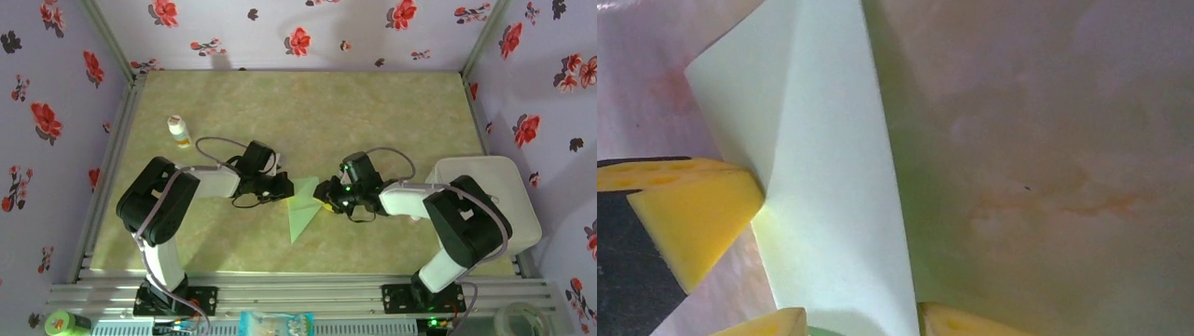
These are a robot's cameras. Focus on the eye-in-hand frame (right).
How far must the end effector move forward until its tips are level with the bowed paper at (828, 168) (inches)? roughly 1.3in
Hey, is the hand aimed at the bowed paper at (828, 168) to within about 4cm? yes
